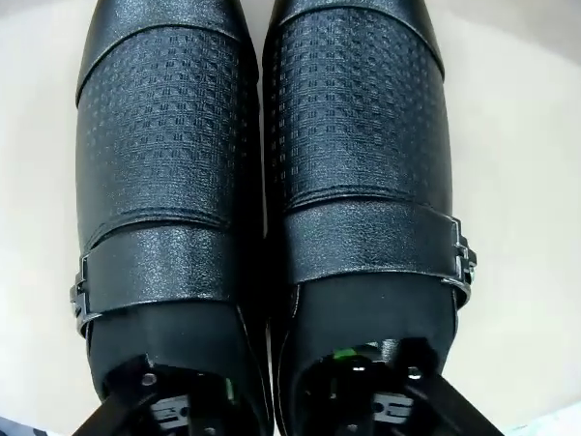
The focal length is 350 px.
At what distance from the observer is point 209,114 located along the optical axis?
0.362 feet

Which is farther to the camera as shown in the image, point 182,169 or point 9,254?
point 9,254

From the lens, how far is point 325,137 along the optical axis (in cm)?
11.0

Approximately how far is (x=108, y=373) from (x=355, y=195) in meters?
0.10

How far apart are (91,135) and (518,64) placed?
229 mm

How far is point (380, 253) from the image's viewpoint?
0.10 meters

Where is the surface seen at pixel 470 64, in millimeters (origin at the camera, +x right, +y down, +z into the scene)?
(102, -87, 167)

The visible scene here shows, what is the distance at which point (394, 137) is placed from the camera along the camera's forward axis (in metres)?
0.11

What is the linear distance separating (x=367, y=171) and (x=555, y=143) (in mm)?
175

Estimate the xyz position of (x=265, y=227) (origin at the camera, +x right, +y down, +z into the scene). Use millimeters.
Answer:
(-9, 3, 124)

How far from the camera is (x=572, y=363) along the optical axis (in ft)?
0.80

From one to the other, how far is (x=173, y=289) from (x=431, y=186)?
0.09m

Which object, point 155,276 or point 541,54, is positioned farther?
point 541,54

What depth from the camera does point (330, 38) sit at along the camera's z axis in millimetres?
111

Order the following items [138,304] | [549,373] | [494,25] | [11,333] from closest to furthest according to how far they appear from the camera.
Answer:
1. [138,304]
2. [494,25]
3. [11,333]
4. [549,373]

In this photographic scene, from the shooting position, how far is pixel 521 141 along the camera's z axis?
181mm

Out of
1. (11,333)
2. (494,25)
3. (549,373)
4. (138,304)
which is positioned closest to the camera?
(138,304)

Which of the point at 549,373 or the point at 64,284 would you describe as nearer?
the point at 64,284

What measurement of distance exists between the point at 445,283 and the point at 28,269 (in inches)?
8.98

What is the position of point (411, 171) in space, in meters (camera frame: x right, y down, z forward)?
(0.040, -0.015, 0.111)

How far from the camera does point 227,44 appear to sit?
117 mm

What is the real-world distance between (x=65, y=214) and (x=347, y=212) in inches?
6.27

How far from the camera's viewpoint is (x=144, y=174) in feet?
0.34
